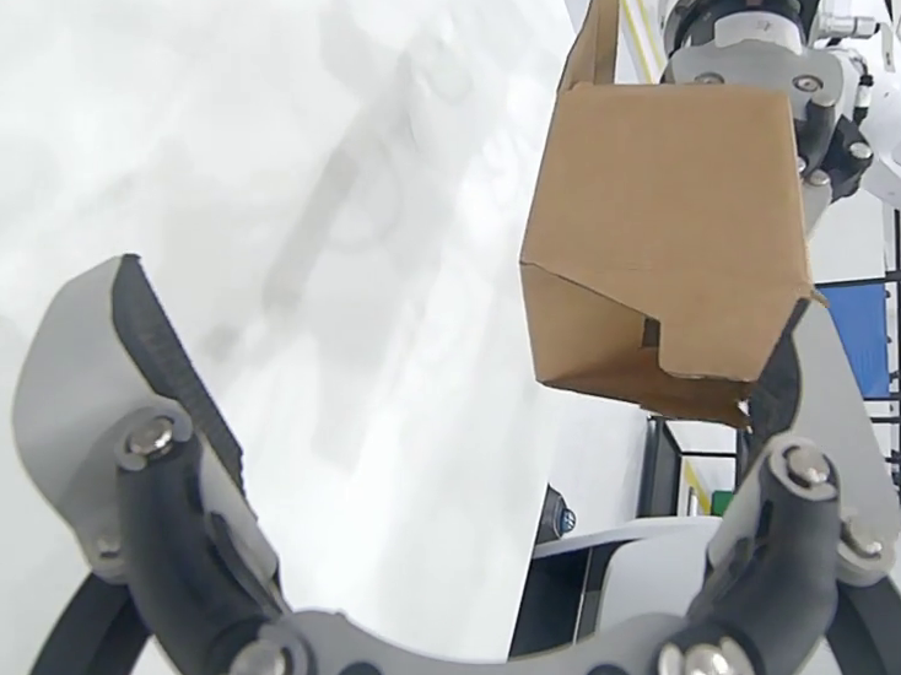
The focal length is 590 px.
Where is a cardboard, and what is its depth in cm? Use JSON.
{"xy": [664, 257], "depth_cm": 16.0}
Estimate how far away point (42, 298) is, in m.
0.179
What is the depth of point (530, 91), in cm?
52.6
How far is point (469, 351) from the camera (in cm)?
40.3
